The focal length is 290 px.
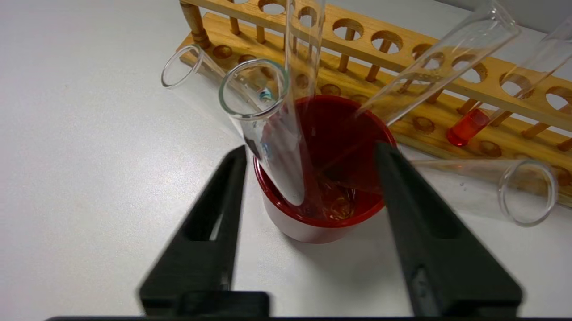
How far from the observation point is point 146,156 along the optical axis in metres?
0.255

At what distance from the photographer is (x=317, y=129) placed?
191 millimetres

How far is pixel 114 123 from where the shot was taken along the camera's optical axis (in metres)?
0.268

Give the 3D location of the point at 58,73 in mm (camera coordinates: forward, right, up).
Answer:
(291, -231, 91)

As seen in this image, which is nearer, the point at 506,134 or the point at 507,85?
the point at 507,85

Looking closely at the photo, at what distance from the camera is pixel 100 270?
0.703 ft

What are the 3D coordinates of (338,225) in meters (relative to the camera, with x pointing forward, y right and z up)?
(0.147, 0.025, -0.031)

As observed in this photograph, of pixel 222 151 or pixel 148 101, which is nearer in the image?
pixel 222 151

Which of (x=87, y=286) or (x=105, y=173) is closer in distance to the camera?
(x=87, y=286)

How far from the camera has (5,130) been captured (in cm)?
26.1

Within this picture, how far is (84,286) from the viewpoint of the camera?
0.209 metres

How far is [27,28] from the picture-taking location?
1.036 feet

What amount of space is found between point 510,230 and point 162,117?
0.319 m

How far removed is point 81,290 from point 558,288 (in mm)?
355

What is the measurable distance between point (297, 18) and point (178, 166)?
17.2 centimetres

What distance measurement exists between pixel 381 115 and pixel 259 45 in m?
0.181

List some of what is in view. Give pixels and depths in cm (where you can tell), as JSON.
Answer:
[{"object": "wooden rack", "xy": [357, 44], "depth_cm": 20.1}, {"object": "dark red cup", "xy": [321, 210]}]

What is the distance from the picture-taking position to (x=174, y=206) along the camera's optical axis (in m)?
0.237
